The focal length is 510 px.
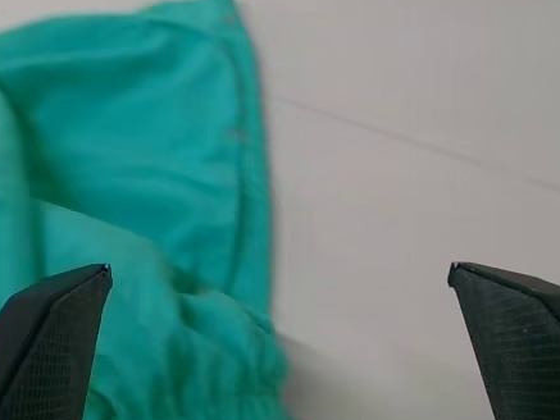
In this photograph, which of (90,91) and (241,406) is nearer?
(241,406)

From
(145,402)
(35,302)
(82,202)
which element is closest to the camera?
(35,302)

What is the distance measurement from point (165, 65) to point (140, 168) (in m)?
0.083

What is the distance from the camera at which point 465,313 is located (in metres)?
0.102

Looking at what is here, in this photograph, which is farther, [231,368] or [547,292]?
[231,368]

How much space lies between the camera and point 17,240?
0.196 m

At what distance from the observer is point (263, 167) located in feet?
0.835

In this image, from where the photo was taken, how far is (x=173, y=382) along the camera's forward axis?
0.146m

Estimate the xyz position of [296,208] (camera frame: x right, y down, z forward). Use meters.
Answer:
(0.008, -0.001, 0.239)

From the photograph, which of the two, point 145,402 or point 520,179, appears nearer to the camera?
point 145,402

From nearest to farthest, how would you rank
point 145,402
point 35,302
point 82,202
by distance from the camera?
point 35,302, point 145,402, point 82,202

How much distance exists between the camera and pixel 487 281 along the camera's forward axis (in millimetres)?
94

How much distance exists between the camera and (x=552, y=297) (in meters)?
0.079

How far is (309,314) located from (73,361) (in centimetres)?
13.2

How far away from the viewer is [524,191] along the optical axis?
0.830 ft

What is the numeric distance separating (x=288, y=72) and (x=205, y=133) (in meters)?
0.074

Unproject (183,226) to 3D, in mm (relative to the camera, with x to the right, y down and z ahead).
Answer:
(-45, 8, 231)

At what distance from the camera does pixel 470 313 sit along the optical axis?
9.9 centimetres

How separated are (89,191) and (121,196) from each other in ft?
0.059

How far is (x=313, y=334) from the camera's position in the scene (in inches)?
7.51

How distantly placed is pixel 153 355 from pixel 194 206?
9.9 centimetres

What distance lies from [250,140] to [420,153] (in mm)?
88

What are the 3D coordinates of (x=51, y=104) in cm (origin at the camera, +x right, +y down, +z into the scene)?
(-13.1, -6.1, 27.9)
